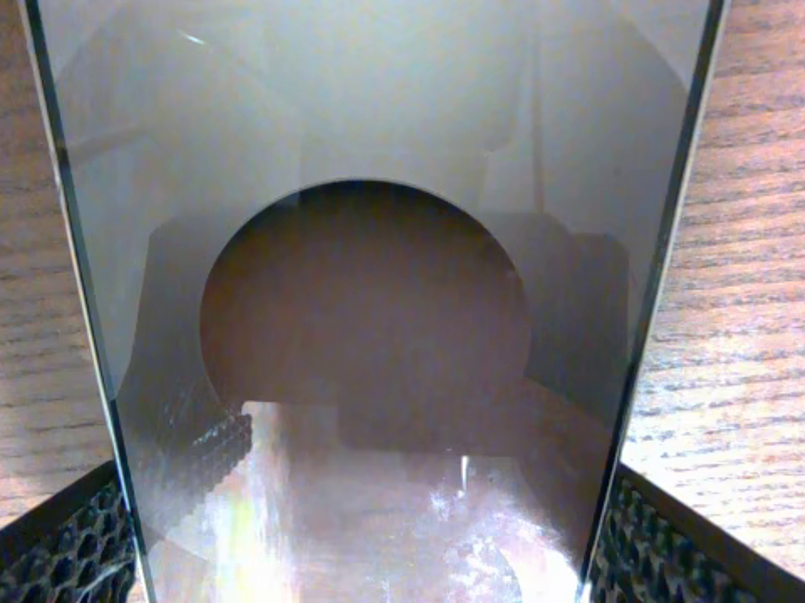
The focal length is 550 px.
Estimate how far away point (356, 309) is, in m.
0.072
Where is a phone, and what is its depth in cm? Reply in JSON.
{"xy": [371, 176], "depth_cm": 6.6}
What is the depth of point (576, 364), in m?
0.075
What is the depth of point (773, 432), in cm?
9.3
